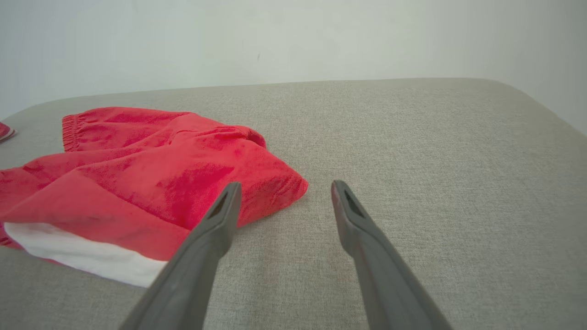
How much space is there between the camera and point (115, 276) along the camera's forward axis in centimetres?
16.7

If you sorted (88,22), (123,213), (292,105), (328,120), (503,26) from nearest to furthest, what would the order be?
(123,213), (328,120), (292,105), (503,26), (88,22)

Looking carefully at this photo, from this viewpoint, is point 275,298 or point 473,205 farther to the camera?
point 473,205

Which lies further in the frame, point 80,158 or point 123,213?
point 80,158

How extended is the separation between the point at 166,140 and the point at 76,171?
0.263 ft

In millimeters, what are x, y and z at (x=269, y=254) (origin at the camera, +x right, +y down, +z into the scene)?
(-19, 56, 175)

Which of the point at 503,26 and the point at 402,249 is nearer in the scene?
the point at 402,249

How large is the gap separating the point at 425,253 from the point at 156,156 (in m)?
0.23

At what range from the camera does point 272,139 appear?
26.5 cm

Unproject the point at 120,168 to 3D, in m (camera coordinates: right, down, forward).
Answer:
(-0.137, -0.012, 0.171)

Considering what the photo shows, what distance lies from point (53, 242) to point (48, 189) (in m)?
0.05

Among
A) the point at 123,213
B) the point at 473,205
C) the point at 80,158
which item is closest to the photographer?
the point at 123,213

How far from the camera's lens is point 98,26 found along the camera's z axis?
517 millimetres

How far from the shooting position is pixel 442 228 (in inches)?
6.95

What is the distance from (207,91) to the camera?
39.6 centimetres

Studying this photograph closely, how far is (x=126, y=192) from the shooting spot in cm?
16.2

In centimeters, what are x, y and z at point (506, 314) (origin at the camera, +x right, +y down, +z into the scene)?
(13.9, 8.6, 13.6)

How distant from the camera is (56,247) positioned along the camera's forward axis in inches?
6.59

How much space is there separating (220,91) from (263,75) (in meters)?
0.23

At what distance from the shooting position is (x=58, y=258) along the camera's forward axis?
0.17 meters

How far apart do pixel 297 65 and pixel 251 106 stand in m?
0.30

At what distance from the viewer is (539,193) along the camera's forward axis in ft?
0.63

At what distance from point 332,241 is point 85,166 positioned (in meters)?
0.20
